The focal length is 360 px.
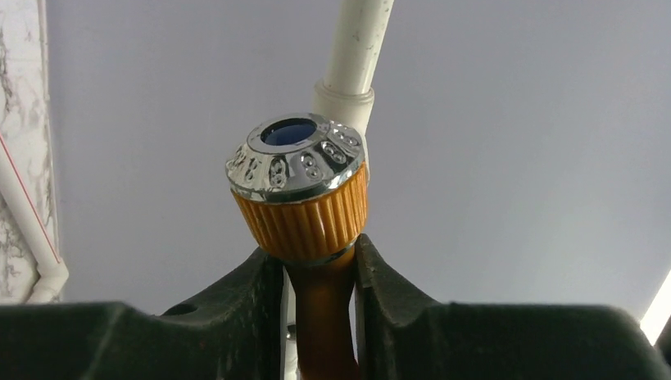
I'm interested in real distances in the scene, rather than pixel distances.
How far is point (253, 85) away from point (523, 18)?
44.7cm

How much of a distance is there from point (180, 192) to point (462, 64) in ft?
1.710

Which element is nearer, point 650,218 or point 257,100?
point 257,100

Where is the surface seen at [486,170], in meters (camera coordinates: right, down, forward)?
(0.271, -0.035, 0.640)

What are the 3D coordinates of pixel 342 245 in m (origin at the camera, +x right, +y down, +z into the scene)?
(0.002, 0.016, 0.106)

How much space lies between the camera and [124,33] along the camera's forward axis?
0.528m

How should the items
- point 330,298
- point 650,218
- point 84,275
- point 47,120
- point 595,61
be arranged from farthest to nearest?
point 650,218, point 84,275, point 595,61, point 47,120, point 330,298

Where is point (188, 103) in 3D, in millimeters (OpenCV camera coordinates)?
(-238, -139, 568)

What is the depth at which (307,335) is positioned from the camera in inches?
4.60

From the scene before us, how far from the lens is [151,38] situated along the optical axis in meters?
0.535

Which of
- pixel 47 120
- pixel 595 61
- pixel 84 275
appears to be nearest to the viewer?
pixel 47 120

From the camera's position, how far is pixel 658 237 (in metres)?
0.703

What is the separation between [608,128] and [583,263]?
27.1cm

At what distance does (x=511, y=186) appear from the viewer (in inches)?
25.66

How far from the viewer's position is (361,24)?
16.7cm

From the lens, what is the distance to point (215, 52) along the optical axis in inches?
21.71

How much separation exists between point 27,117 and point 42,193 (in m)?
0.121

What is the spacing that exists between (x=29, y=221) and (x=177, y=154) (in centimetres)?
22.1

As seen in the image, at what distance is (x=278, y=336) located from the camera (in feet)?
0.321

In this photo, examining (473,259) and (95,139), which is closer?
(95,139)

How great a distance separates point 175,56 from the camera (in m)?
0.547

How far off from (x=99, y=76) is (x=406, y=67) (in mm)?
482

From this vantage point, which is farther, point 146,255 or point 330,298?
point 146,255
